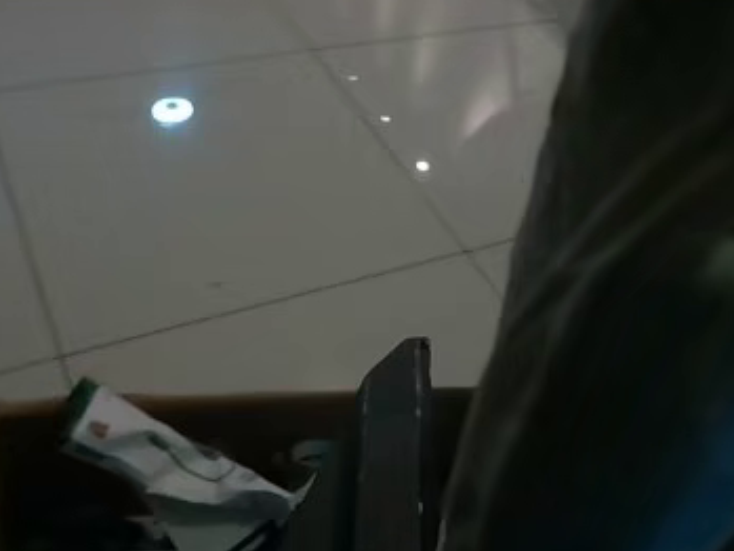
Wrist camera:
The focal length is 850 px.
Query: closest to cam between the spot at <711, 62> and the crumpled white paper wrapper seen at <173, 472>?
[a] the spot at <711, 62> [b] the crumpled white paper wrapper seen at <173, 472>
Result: [a]
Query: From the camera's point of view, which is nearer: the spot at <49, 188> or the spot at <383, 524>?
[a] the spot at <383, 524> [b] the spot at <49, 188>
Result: [a]
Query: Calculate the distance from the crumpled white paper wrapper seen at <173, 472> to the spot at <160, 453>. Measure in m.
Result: 0.018 m.
